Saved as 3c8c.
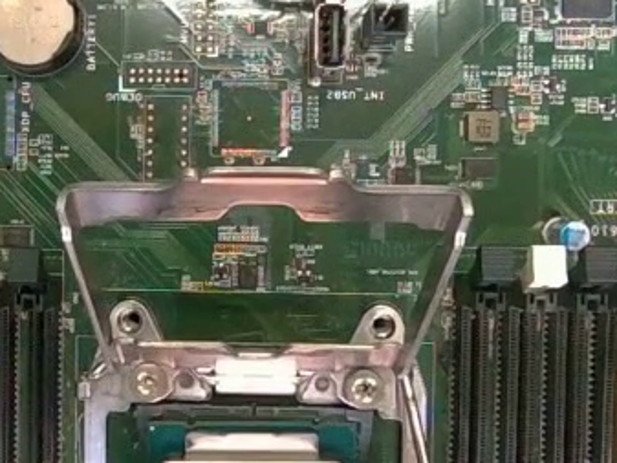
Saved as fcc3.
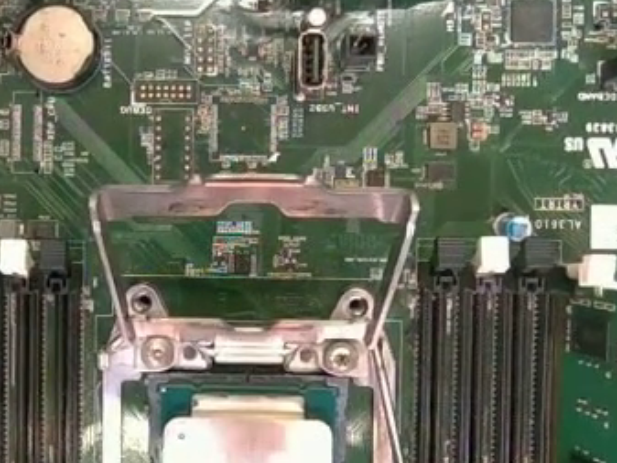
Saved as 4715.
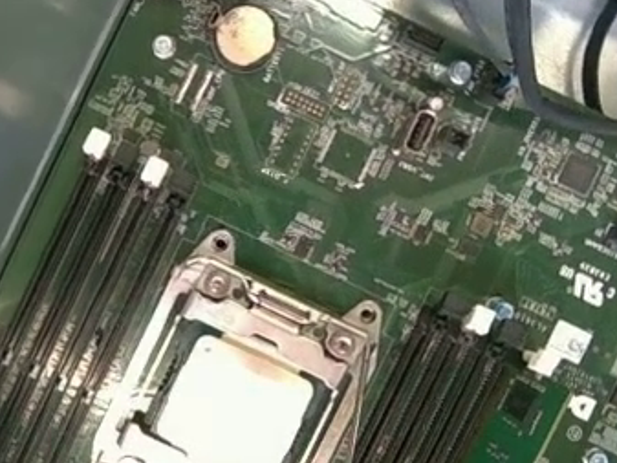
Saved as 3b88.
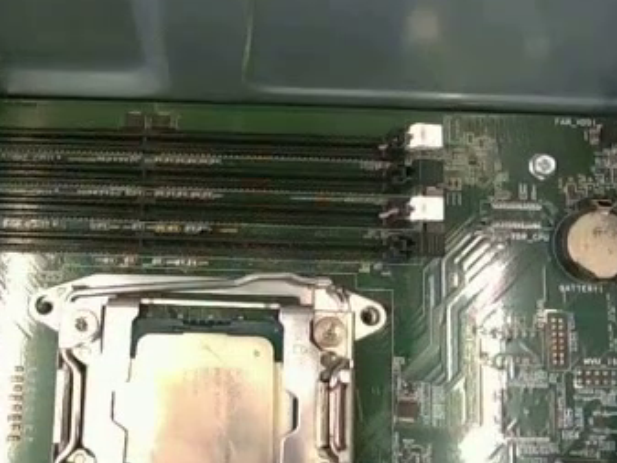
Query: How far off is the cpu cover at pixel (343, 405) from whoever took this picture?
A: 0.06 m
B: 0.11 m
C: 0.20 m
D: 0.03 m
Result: C: 0.20 m
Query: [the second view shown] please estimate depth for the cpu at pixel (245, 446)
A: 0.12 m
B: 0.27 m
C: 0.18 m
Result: C: 0.18 m
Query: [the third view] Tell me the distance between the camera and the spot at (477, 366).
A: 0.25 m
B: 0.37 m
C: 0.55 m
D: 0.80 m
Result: A: 0.25 m
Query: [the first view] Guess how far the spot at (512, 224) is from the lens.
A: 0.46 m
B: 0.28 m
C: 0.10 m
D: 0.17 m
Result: D: 0.17 m
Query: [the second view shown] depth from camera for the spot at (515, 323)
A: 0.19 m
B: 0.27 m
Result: A: 0.19 m
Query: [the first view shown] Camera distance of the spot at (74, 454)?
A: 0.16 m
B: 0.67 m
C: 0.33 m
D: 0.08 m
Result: A: 0.16 m
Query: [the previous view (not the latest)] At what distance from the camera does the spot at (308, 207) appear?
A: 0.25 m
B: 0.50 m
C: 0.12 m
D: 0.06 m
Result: A: 0.25 m
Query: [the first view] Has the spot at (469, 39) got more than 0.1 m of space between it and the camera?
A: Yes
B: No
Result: A: Yes
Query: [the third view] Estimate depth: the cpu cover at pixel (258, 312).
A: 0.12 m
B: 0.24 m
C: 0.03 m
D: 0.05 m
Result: B: 0.24 m
